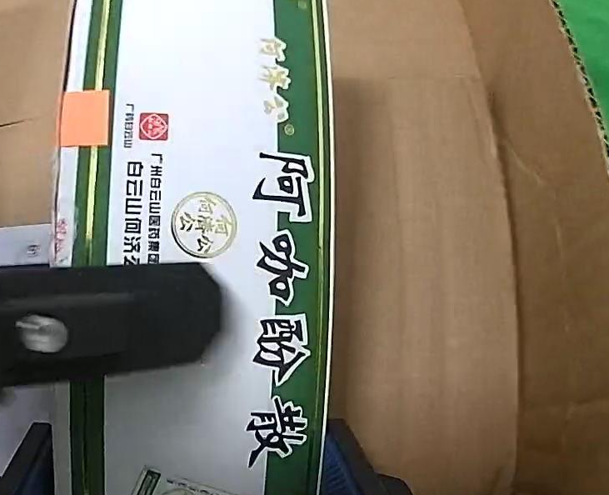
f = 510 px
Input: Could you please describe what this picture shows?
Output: A white and green box with Chinese lettering is seen close up above the inside of a brown cardboard carton, with a black gripper part in front of it and a green surface visible at the corner.
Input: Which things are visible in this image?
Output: White and green printed box, cardboard carton, black gripper parts, green surface
Input: Work out how far the open cardboard carton at (571, 186) is from the spot at (45, 187). Use centimetres. Tell me briefly.
Output: Around 18.9cm.
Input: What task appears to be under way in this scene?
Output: Handling a printed box at a cardboard carton
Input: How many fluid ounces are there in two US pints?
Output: 32 fluid ounces
Input: Which of these two is further from the camera: the spot at (43, 127), the open cardboard carton at (571, 186)? Tell me briefly.
Output: That's the spot at (43, 127).
